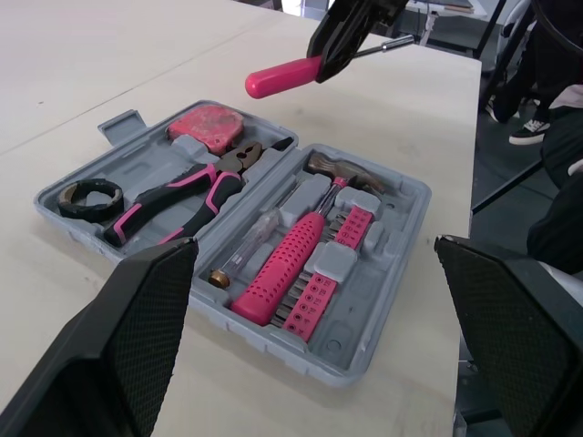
Compute the norm of the vector from the spot at pixel (224, 300) to the spot at pixel (46, 259). (in inches) Just the number.
=> 5.0
Of the spot at pixel (159, 279) and the spot at pixel (224, 300), which has the smaller depth?
=> spot at pixel (159, 279)
How far into the scene is the spot at pixel (53, 170), counting from the camera? (in inches) Just the number.
=> 11.7
does the spot at pixel (220, 384) exceed 5 inches in distance from the camera
=> Yes.
How far from the camera would you say the spot at pixel (90, 233) is? (in inches) Just the number.
=> 8.9
What's the depth of the spot at pixel (46, 259) in this frame? (in inches) Just the number.
=> 9.1
Please report the distance between the lens and the spot at pixel (152, 238). (in inches) Just the number.
=> 9.3
